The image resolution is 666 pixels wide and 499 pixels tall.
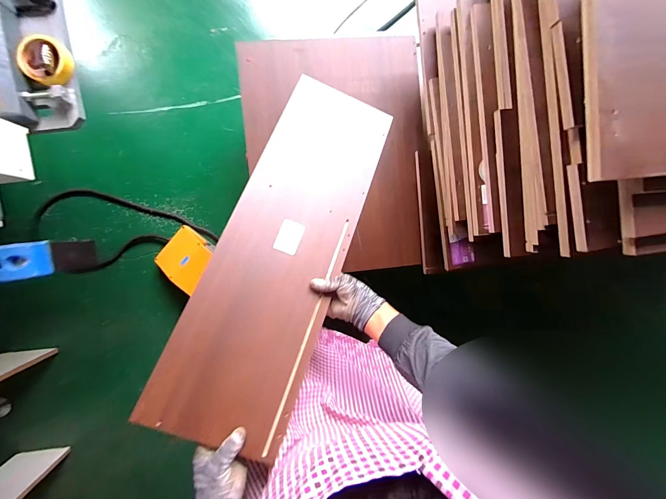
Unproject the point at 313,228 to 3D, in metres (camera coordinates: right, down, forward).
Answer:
(-0.039, -0.042, 0.607)

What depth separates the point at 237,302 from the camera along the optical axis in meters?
0.540

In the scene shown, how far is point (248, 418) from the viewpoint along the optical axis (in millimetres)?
502

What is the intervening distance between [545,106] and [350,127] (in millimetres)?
377

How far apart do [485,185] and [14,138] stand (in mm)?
976

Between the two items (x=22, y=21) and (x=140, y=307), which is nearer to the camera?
(x=22, y=21)

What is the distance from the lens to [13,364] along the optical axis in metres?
1.217

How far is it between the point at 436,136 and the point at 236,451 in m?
0.821

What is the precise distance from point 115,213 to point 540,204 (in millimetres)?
1396

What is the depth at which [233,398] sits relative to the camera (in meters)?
0.506

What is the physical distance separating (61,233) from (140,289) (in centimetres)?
35.4

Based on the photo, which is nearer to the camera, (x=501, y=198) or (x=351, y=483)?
(x=351, y=483)

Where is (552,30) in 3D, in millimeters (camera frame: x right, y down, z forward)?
(369, -369, 522)

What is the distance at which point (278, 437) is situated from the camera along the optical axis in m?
0.496

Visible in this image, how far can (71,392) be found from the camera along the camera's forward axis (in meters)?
1.290

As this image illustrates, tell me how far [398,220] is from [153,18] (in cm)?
126.8

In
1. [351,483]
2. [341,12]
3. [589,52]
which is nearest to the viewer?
[351,483]

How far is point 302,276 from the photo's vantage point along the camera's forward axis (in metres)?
0.577

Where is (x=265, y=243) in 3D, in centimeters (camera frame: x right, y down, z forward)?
(-12.6, -1.2, 57.5)

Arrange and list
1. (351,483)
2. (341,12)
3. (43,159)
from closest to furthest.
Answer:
(351,483) → (43,159) → (341,12)

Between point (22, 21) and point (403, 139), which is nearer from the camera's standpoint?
point (22, 21)

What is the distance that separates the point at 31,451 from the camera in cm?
126.0

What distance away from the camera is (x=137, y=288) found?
127.0 centimetres
